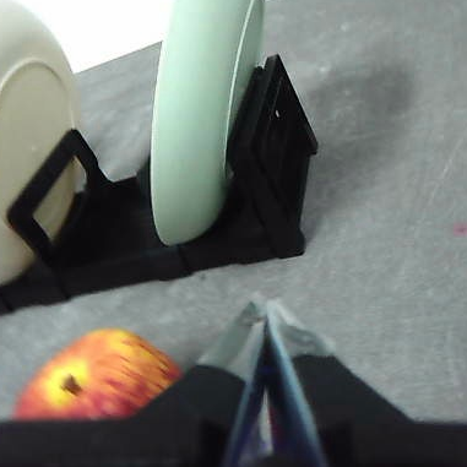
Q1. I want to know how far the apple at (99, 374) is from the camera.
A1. 22.9 cm.

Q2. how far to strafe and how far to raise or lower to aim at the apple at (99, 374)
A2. 6.9 cm left, 7.5 cm down.

